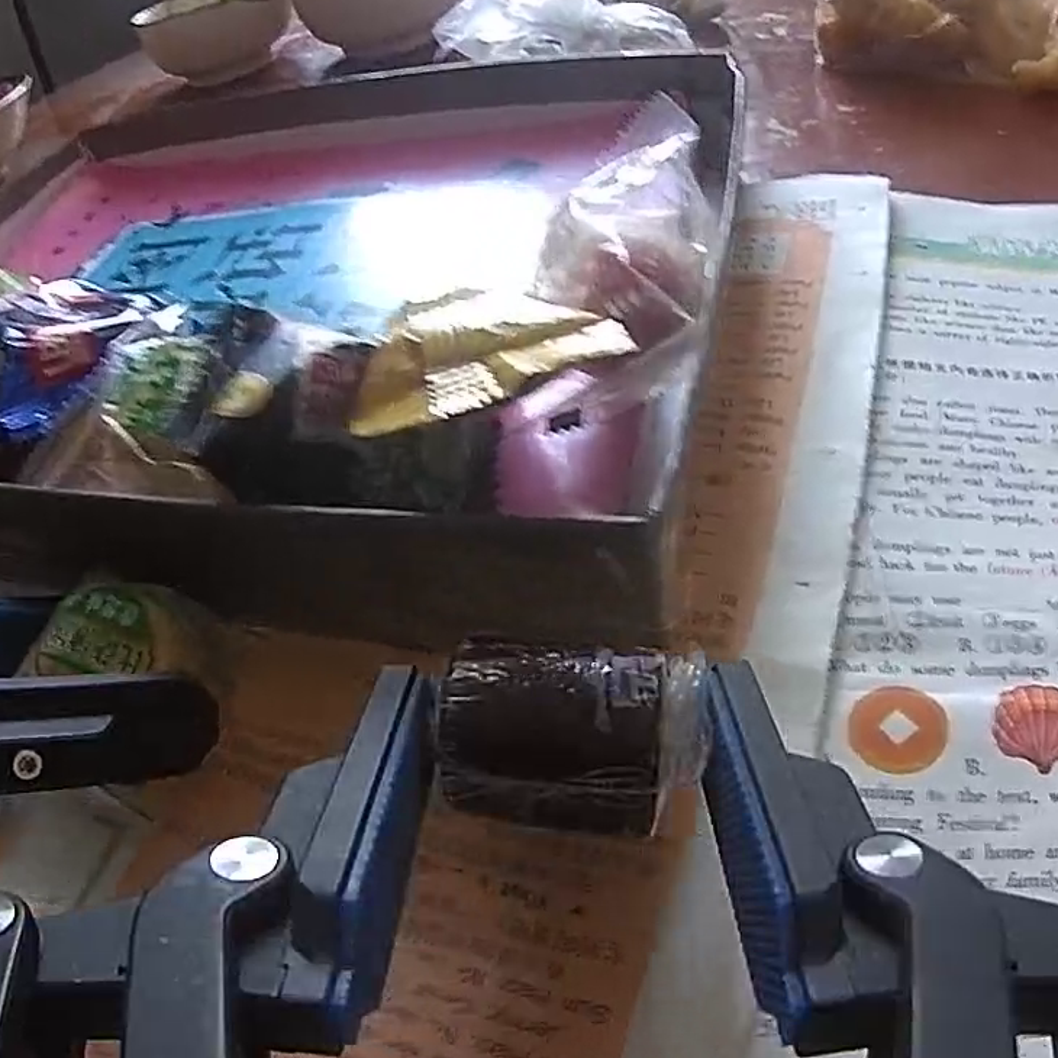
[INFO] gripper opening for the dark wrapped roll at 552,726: 3 cm
